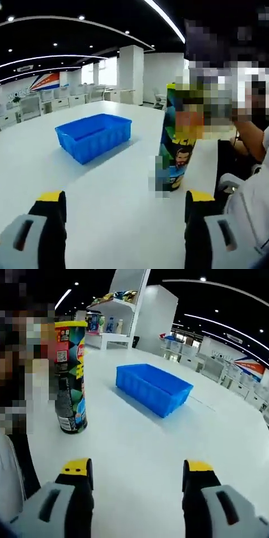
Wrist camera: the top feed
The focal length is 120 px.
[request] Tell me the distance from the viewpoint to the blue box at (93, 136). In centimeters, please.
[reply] Seen from the camera, the blue box at (93, 136) lies at a depth of 29.5 cm.
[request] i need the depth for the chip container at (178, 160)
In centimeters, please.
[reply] The camera sees the chip container at (178, 160) at a depth of 19.0 cm.
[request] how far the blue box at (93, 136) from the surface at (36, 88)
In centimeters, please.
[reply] The direct distance between the blue box at (93, 136) and the surface at (36, 88) works out to 806.8 cm.
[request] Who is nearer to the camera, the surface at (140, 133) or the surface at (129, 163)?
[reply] Comparing the surface at (140, 133) with the surface at (129, 163), the nearer to the camera is the surface at (129, 163).
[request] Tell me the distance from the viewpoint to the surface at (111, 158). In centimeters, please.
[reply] From where the picture was taken, the surface at (111, 158) is about 32.9 cm away.
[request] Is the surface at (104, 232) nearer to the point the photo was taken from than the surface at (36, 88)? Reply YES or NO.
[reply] YES
